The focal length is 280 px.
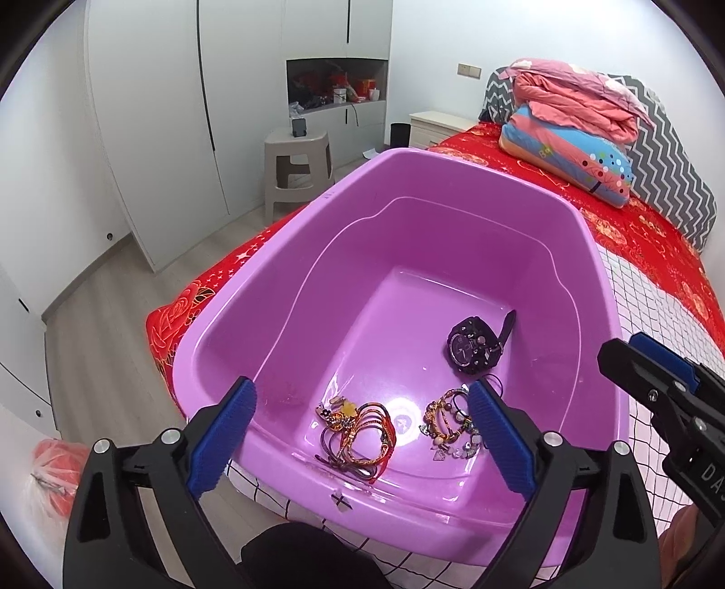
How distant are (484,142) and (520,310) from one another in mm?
1077

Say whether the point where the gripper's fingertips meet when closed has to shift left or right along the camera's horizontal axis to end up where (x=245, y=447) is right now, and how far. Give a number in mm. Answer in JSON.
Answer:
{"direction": "left", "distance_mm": 49}

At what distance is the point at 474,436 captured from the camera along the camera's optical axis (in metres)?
0.260

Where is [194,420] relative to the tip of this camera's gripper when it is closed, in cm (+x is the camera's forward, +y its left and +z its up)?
(-5.7, 5.5, -0.4)

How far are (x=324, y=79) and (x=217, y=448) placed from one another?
228.5 centimetres

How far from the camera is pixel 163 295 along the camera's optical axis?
106.8 centimetres

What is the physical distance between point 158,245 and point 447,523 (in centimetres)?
150.6

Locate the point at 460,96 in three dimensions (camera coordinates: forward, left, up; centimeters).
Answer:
(152.3, -70.7, 150.4)

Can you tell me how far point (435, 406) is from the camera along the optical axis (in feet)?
0.928

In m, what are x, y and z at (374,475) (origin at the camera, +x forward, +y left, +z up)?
(0.238, -0.011, -0.172)

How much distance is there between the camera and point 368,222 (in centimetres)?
29.7

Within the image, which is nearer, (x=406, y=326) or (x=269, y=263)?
(x=269, y=263)

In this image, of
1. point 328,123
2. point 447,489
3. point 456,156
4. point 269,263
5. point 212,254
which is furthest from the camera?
point 328,123

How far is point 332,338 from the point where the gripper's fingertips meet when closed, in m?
0.171

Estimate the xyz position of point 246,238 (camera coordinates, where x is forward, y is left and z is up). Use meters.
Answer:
(1.322, 0.601, 0.331)

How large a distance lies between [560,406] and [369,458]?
0.613 ft

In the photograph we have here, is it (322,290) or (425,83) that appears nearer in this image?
(322,290)

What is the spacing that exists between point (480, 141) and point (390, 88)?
1274mm

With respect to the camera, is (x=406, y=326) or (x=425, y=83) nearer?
(x=406, y=326)

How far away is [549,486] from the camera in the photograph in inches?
1.81

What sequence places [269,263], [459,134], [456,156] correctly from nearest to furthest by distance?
[269,263], [456,156], [459,134]

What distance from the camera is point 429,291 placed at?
15.70 inches

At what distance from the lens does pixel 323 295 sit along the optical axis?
0.832 feet

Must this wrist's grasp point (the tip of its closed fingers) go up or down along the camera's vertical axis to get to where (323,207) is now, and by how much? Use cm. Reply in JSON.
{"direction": "up", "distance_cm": 11.0}

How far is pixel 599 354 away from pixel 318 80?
2.229 m

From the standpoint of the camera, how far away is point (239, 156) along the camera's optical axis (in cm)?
121.0

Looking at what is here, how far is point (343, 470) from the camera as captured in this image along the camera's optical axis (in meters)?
0.239
